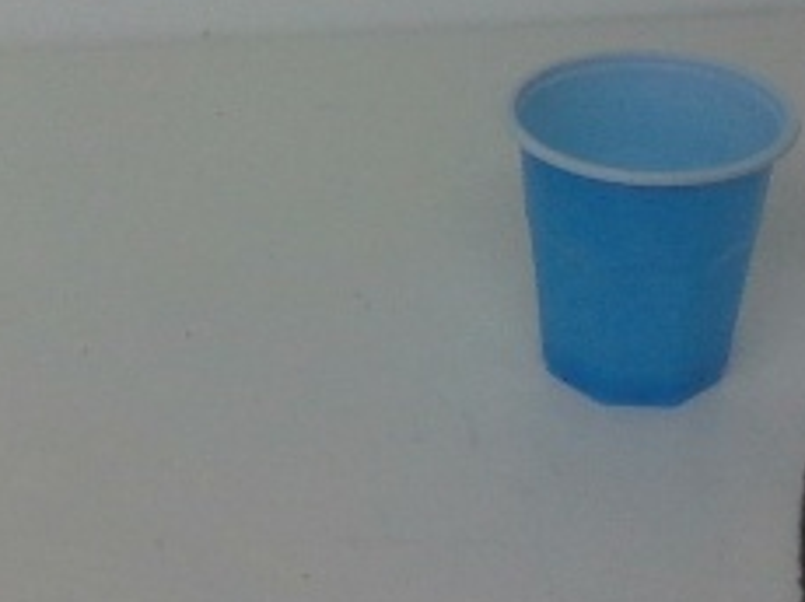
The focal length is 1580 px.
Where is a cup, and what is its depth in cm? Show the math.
Pixel: (656, 131)
Endpoints: (654, 54), (654, 404)
Size in the image = 404 - 54 = 350 px
True size ~ 9.2 cm
Depth = focal length * true size / size in the image = 1580 * 9.2 / 350 = 41.5 cm
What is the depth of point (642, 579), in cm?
35.5
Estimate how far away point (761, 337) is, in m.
0.436
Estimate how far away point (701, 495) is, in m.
0.380
